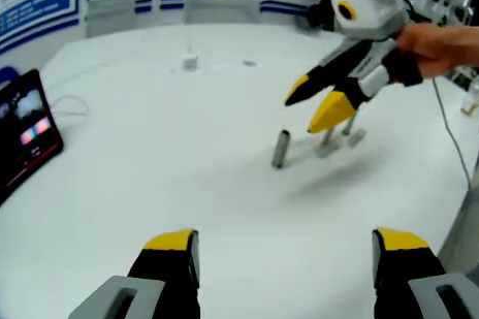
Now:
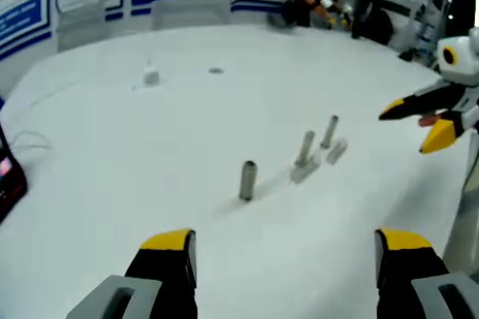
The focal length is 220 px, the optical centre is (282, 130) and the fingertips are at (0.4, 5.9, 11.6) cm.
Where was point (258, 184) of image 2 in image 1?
[289, 155]
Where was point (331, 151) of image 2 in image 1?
[351, 137]
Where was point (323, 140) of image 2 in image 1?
[344, 128]
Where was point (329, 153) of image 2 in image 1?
[349, 138]
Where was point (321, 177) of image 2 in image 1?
[342, 157]
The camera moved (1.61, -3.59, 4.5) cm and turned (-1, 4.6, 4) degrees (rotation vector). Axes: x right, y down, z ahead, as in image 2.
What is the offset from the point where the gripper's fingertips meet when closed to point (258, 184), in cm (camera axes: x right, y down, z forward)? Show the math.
Same point in image 1: (289, 155)
Lens distortion: small
Without the rotation = (289, 155) rotated by (1, -4.6, -4) degrees = (273, 151)
Parallax in y = 151 - 184 = -33 px
Pixels from centre = 151 - 130 = 21 px
Depth = (focal length * move down - pixels from centre * move ahead) / parallax = (220 * (-3.59) - 21 * 4.5) / (-33) = (-789.8 - 94.5) / (-33) = -884.3 / (-33) = 26.8 cm
Right of the camera: about -2.9 cm
Down from the camera: about 6.8 cm
Offset = (right, down, depth) - fingertips = (-2.9, 6.8, 26.8) - (0.4, 5.9, 11.6) = (-3.3, 0.9, 15.2) cm
Between the fingers? no
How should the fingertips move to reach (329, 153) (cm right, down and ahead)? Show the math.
Same point in image 1: (349, 138)
Lens distortion: small
Without the rotation = (349, 138) rotated by (1, -4.6, -4) degrees = (330, 130)
Parallax in y = 130 - 153 = -23 px
Pixels from centre = 130 - 130 = 0 px
Depth = (focal length * move down - pixels from centre * move ahead) / parallax = (220 * (-3.59) - 0 * 4.5) / (-23) = (-789.8 - 0) / (-23) = -789.8 / (-23) = 34.3 cm
Right of the camera: about 7.6 cm
Down from the camera: about 3.7 cm
Offset = (right, down, depth) - fingertips = (7.6, 3.7, 34.3) - (0.4, 5.9, 11.6) = (7.2, -2.2, 22.7) cm
Between the fingers? no
